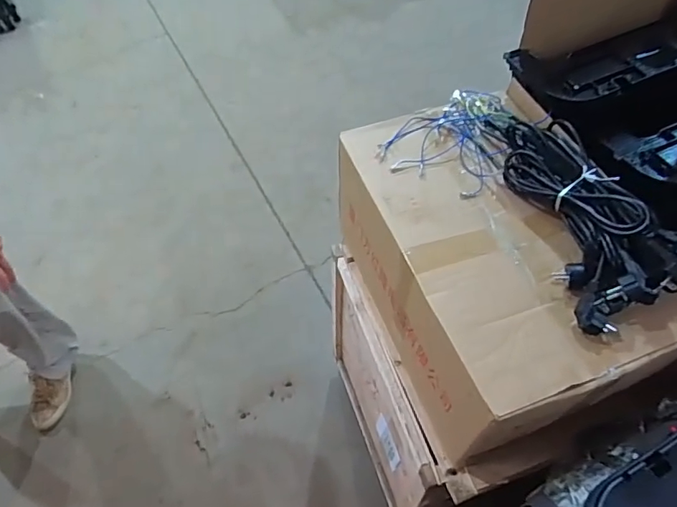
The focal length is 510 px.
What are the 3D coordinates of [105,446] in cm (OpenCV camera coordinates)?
(-67.5, 55.9, 147.8)

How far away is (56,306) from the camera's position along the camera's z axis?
1768mm

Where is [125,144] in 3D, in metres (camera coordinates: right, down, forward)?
(-0.938, -0.481, 2.246)

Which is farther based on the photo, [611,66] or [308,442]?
[308,442]

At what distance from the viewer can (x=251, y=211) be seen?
2048 millimetres

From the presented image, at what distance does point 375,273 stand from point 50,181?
1.681m

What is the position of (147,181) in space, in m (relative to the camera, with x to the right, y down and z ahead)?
(-0.799, -0.302, 2.137)

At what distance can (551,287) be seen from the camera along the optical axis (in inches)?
29.14

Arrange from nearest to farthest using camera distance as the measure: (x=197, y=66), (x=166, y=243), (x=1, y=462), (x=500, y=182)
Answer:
(x=500, y=182) → (x=1, y=462) → (x=166, y=243) → (x=197, y=66)

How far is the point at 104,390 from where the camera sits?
1.589 m

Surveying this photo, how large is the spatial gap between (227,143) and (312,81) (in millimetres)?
627

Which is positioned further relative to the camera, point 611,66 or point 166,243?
point 166,243

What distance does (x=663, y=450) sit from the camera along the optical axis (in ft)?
2.005

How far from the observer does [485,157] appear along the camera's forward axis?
2.910 ft

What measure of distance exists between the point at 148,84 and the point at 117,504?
1922mm

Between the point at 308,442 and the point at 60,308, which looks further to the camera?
the point at 60,308

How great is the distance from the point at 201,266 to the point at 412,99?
4.072ft

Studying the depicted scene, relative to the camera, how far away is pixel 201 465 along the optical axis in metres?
1.471

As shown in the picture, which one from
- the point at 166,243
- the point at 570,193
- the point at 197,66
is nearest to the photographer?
the point at 570,193

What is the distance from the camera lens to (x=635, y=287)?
0.667 m

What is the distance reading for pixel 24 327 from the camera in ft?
4.313

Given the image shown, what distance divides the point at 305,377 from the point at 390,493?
0.441 meters

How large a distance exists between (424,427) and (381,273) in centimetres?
27.7
